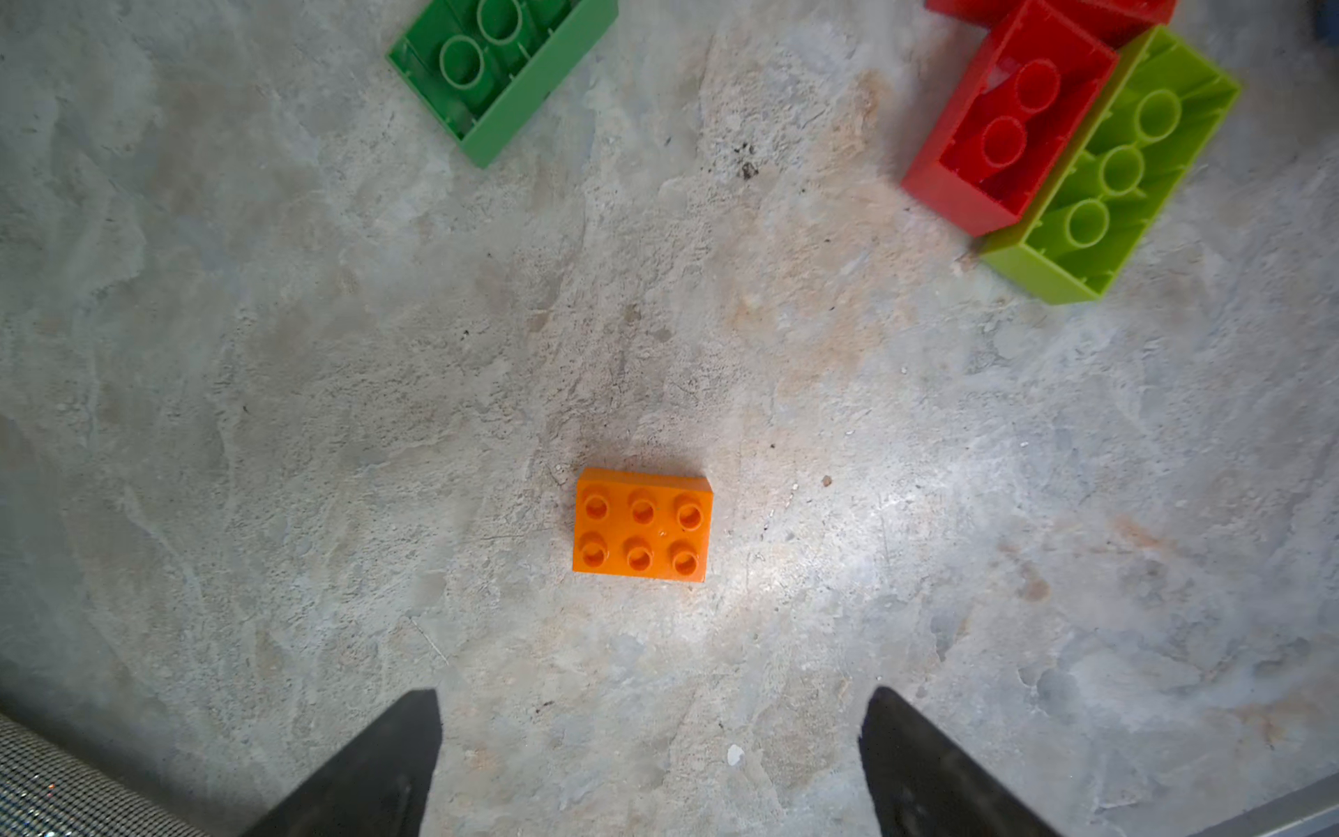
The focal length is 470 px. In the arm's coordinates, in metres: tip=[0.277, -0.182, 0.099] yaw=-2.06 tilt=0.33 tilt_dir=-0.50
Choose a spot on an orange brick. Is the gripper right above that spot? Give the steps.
Orange brick: pixel (644, 518)
Where the gripper would land: (651, 563)
Offset right in the image ≈ -0.002 m
Offset up in the image ≈ 0.015 m
Image right, in the arm's axes = (cos(yaw), sin(yaw)) = (cos(-2.06), sin(-2.06)) = (-0.470, -0.883)
Image up, in the arm's axes = (-sin(yaw), cos(yaw)) = (0.883, -0.470)
Move = offset right × image right + offset up × image up = -0.002 × (-0.470, -0.883) + 0.015 × (0.883, -0.470) = (0.014, -0.005) m
New position = tip + move = (0.277, -0.182) + (0.014, -0.005) = (0.291, -0.187) m
Length of the move = √(0.014² + (-0.005)²) = 0.015 m
Lined up (within 0.02 m)? 0.015 < 0.02, so yes
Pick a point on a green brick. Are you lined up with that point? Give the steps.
Green brick: pixel (1164, 102)
Where the gripper would land: (651, 563)
Offset right in the image ≈ 0.154 m
Offset up in the image ≈ 0.135 m
Image right, in the arm's axes = (cos(yaw), sin(yaw)) = (cos(-2.06), sin(-2.06)) = (-0.470, -0.883)
Image up, in the arm's axes = (-sin(yaw), cos(yaw)) = (0.883, -0.470)
Move = offset right × image right + offset up × image up = 0.154 × (-0.470, -0.883) + 0.135 × (0.883, -0.470) = (0.047, -0.199) m
New position = tip + move = (0.277, -0.182) + (0.047, -0.199) = (0.324, -0.381) m
Length of the move = √(0.047² + (-0.199)²) = 0.204 m
Lined up (within 0.02 m)? 0.204 ≥ 0.02, so no
